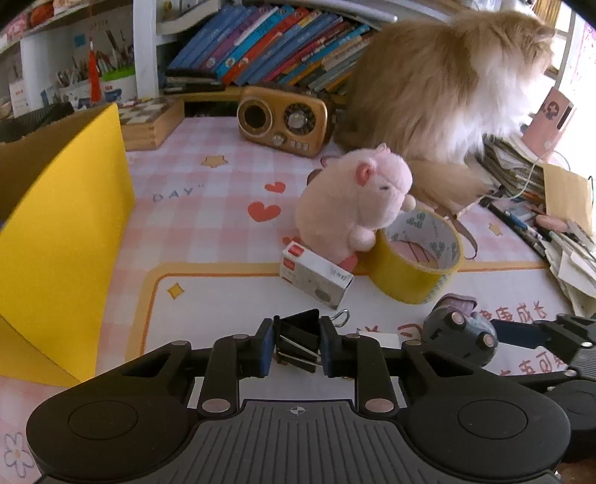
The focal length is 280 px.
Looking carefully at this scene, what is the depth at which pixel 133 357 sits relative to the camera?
15.7 centimetres

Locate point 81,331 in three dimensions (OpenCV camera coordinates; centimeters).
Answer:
(-14.4, 4.9, 13.7)

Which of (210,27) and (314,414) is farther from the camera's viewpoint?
(210,27)

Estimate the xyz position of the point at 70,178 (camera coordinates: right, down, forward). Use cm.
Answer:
(-14.9, -5.1, 13.0)

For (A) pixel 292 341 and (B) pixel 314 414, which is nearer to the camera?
(B) pixel 314 414

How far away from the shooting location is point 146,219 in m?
0.25

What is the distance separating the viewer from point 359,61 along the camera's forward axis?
1.196ft

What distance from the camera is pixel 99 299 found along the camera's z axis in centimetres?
17.0

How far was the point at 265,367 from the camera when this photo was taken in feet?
0.32

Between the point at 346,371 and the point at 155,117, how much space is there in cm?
41.3

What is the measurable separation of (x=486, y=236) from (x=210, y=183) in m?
0.35

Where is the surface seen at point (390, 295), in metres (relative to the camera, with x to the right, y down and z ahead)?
(0.076, 0.032, 0.221)

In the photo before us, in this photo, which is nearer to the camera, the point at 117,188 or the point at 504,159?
the point at 117,188

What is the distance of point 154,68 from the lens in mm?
371

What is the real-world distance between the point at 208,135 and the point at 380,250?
329 millimetres

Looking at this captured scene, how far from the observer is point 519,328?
0.529 ft

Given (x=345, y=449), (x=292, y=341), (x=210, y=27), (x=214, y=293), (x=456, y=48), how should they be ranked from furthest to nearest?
(x=210, y=27) → (x=456, y=48) → (x=214, y=293) → (x=292, y=341) → (x=345, y=449)

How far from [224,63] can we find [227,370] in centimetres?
57.6

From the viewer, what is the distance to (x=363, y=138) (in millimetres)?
369

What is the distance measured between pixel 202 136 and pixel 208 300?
11.92 inches

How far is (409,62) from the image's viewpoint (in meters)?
0.29

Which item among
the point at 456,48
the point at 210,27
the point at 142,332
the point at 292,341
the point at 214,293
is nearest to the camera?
the point at 292,341

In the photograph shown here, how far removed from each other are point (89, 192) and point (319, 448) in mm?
213
